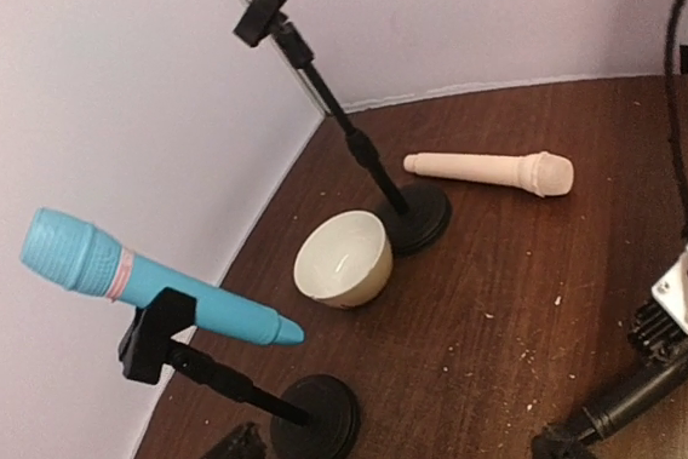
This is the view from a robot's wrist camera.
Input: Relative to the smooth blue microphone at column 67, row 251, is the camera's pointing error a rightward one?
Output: yes
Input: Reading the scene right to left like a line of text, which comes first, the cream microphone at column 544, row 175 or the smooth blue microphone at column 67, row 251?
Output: the cream microphone
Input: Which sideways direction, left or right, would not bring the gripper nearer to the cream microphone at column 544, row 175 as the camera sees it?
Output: left
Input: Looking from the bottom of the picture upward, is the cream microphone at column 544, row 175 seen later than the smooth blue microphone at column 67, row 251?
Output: yes
